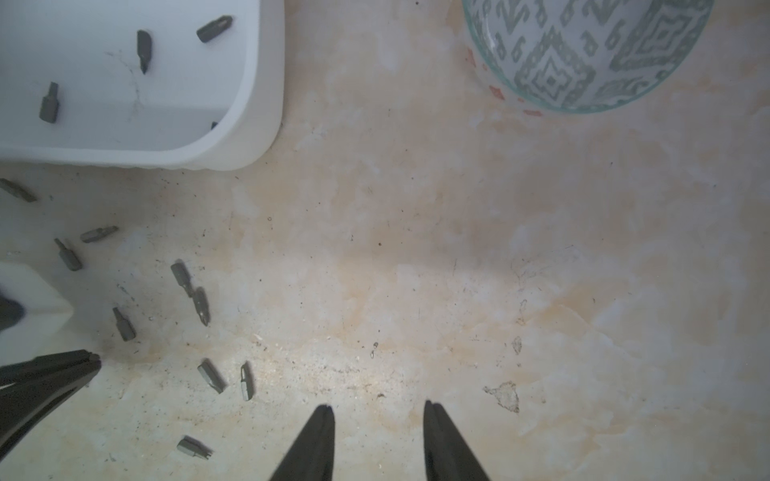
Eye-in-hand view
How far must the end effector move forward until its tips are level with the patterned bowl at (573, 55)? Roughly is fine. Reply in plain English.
The remaining forward travel before the fingers are even with the patterned bowl at (573, 55) is 14 centimetres.
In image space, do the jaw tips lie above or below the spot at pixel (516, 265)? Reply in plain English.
The jaw tips appear below the spot at pixel (516, 265) in the picture.
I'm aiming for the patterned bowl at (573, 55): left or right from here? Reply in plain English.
The lateral correction needed for the patterned bowl at (573, 55) is to the right.
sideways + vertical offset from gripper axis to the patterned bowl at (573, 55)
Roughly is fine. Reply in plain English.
Aligning the claw with the patterned bowl at (573, 55) in the gripper's own frame takes 12 centimetres right and 11 centimetres up.
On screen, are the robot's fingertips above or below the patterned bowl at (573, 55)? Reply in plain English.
In the 2D image, the robot's fingertips are below the patterned bowl at (573, 55).
